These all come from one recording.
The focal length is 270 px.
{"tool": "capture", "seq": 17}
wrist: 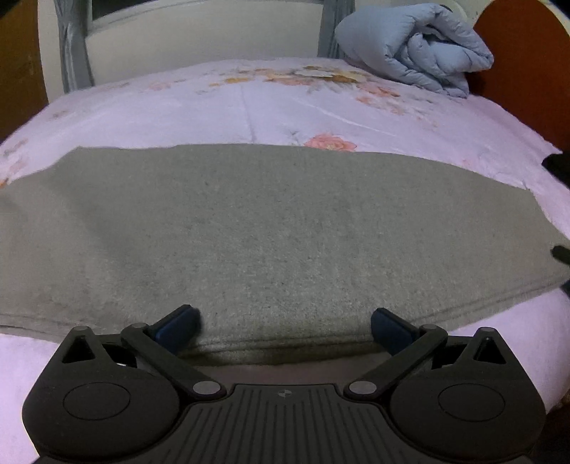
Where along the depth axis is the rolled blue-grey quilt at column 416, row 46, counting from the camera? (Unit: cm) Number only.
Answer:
58.9
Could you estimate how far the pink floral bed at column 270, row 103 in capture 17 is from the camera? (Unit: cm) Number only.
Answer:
39.6
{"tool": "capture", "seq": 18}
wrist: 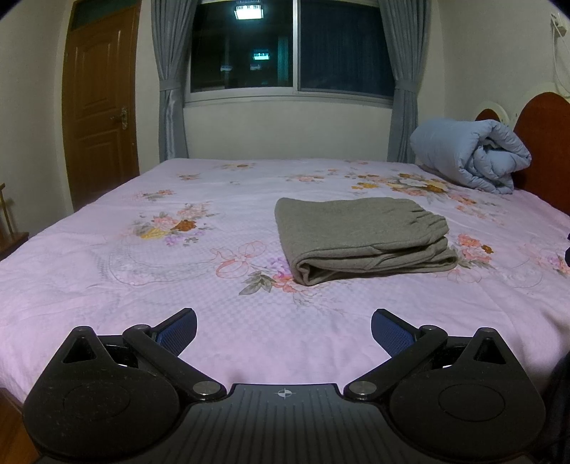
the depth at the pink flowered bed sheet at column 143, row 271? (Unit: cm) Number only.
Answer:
36.5
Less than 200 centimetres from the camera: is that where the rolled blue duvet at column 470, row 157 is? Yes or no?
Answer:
Yes
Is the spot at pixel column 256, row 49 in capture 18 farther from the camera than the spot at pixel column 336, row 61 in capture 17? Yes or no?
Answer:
Yes
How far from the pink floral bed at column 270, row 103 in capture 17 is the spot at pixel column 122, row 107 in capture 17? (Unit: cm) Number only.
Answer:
36.4
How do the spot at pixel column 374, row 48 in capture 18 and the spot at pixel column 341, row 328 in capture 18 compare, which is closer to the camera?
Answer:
spot at pixel column 341, row 328 in capture 18
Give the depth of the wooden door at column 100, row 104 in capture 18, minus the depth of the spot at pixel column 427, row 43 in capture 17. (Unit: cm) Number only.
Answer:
91.4
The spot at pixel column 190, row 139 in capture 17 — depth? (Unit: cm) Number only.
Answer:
29.8
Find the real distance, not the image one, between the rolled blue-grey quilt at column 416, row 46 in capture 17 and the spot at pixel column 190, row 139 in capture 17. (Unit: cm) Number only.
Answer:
79.5
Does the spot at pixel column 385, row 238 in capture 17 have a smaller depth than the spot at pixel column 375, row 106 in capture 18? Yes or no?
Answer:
Yes
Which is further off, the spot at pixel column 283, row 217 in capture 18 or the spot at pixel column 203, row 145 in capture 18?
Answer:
spot at pixel column 203, row 145 in capture 18
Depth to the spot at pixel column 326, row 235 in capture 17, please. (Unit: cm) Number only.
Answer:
18.7
